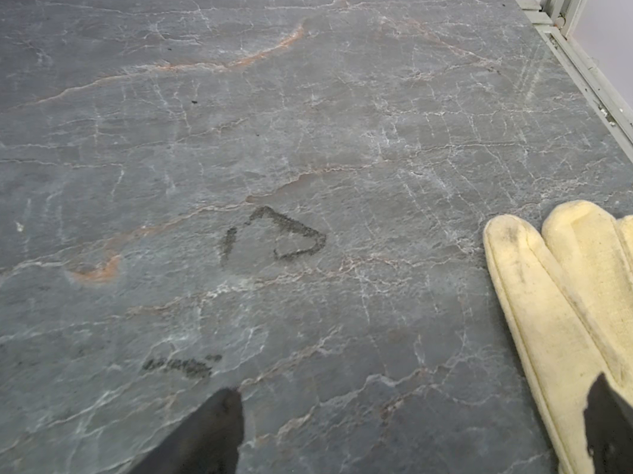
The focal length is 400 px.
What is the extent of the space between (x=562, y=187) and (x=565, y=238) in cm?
4.9

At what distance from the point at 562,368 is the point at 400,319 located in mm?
71

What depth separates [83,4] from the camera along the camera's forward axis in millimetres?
345

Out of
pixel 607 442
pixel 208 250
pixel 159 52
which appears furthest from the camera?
pixel 159 52

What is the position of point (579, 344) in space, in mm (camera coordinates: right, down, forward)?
(113, 44, 158)

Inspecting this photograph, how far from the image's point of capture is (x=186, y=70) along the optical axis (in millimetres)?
294

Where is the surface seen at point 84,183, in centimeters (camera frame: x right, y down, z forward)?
(-11.5, -2.8, 24.1)

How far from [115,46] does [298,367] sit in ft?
0.85

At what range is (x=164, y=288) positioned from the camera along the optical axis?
8.02 inches

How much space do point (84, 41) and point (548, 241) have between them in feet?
1.10

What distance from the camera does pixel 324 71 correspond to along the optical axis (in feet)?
0.96

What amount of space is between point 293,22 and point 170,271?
22.2cm

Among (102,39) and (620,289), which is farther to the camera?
(102,39)

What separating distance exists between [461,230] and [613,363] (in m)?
0.09

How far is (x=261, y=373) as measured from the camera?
0.589 feet

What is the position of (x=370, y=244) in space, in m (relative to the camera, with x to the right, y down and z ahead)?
(0.029, 0.003, 0.208)

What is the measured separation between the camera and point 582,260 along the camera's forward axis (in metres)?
0.18

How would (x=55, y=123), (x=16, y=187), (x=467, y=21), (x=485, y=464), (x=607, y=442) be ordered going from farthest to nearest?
1. (x=467, y=21)
2. (x=55, y=123)
3. (x=16, y=187)
4. (x=485, y=464)
5. (x=607, y=442)

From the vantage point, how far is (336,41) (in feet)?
1.03

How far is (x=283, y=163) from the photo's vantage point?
0.24 metres

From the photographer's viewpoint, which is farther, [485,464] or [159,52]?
[159,52]

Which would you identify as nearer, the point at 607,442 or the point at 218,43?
the point at 607,442

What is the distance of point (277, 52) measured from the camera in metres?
0.30
